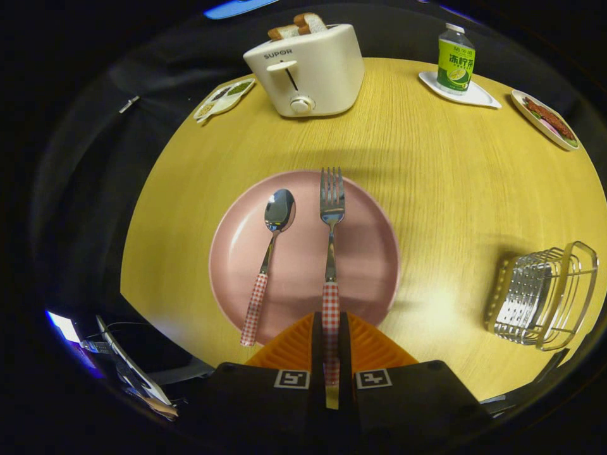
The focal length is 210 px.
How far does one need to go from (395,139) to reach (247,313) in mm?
287

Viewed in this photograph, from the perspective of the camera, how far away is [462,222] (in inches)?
6.67

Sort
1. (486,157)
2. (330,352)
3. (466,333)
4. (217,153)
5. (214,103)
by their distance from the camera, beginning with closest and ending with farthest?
(330,352) < (466,333) < (486,157) < (217,153) < (214,103)

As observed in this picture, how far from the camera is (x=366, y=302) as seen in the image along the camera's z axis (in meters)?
0.17

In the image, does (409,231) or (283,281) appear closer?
(409,231)

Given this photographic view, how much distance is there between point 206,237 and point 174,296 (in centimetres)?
13.0

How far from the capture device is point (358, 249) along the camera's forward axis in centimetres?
19.4

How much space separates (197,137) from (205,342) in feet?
1.49

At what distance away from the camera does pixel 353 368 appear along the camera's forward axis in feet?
0.23

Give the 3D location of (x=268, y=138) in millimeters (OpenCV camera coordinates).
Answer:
(-60, -161, 296)

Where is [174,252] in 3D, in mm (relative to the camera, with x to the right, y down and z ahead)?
(-218, 44, 295)

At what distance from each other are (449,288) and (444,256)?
1.48 inches

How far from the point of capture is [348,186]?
0.20 metres

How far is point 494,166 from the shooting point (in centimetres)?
16.6

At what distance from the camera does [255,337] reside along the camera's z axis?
7.03 inches

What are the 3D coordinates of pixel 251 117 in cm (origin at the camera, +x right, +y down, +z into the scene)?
(-10.8, -24.1, 33.7)

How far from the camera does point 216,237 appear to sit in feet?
0.75

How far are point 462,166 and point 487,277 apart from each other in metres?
0.15

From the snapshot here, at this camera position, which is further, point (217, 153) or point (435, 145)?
point (217, 153)

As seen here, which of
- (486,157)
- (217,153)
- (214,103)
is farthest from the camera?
(214,103)

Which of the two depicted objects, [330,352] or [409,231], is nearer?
[330,352]

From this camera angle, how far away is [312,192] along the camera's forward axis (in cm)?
22.7

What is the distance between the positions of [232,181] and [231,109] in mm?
257
